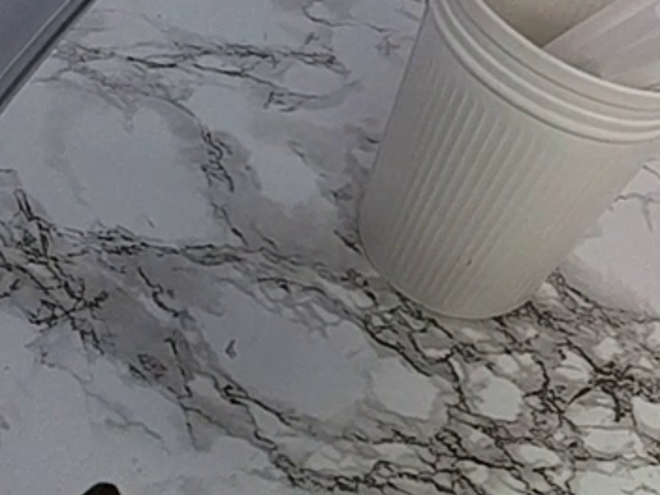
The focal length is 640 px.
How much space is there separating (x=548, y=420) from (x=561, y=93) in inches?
6.45

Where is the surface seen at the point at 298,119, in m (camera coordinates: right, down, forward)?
(-0.018, -0.070, 0.347)

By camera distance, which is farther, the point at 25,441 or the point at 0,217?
the point at 0,217

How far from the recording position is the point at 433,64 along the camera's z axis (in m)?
0.209

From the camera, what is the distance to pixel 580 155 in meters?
0.195

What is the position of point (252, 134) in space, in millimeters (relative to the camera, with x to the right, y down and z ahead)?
(-42, -60, 337)

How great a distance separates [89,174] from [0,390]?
0.118m

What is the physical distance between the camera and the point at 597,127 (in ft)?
0.599

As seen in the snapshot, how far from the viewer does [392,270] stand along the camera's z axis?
0.293 metres

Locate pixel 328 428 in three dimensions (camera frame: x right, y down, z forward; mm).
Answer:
(-2, 76, 261)

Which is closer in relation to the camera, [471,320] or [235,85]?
[471,320]

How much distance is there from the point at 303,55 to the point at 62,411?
24.5 cm

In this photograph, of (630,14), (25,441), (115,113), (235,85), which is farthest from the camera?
(235,85)

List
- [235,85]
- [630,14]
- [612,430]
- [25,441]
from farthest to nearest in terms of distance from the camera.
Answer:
1. [235,85]
2. [612,430]
3. [25,441]
4. [630,14]

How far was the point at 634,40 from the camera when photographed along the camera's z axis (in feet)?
0.479

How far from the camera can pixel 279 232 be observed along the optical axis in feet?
1.010

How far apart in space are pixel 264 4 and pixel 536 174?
0.851 feet

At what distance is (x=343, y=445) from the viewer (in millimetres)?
258

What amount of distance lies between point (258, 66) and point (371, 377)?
0.195m

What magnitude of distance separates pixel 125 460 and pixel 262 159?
0.545 feet

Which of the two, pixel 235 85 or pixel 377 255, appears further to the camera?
pixel 235 85

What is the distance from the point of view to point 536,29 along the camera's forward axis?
25.6cm

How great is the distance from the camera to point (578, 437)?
27.2cm
